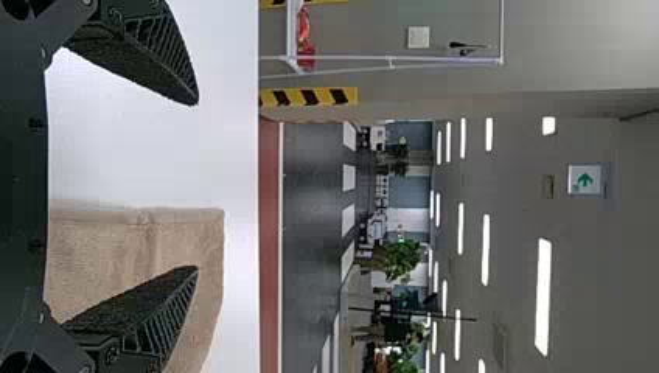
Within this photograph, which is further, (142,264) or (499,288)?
(499,288)

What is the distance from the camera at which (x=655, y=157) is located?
7.109ft

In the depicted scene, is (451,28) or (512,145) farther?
(512,145)

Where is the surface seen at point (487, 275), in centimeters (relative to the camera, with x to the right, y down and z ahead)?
(280.8, 162.0, 596.8)

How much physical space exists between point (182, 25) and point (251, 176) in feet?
0.827

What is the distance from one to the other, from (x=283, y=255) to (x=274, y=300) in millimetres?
450

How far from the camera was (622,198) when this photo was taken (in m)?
2.476

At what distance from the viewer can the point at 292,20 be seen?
1824 mm

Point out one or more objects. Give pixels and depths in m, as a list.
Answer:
- brown towel (132, 244): 0.311 m

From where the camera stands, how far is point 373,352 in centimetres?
897.0

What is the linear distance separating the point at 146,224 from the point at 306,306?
4.115 meters

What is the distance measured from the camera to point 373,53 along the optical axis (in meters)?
2.032

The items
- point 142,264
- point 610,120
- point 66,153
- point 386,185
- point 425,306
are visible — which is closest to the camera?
point 66,153

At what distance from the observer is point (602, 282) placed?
8.831ft

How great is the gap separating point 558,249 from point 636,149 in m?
1.409

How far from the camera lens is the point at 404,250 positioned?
8.783 m

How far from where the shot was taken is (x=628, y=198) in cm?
241.4

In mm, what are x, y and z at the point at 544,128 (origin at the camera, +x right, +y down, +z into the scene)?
(2402, -635, 3730)
